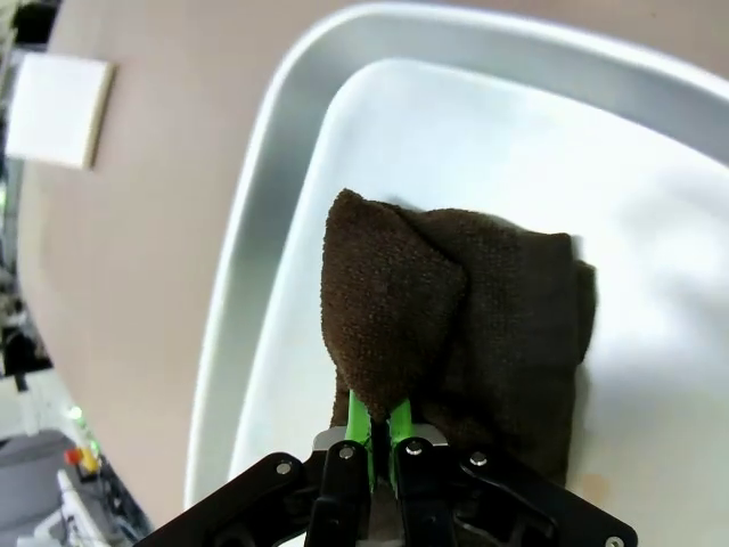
Looking at this photo, what's the depth of pixel 107,336? Round it. Use a full sentence.

The estimated depth of pixel 107,336 from the camera is 35cm.

From where this photo was taken, how far away is pixel 281,264? Round it. Use a full sentence.

Measured from the camera, pixel 281,264 is 20cm away.

What distance separates pixel 314,494 from the camera? Round it. Use a full sentence.

The image puts pixel 314,494 at a depth of 9cm.

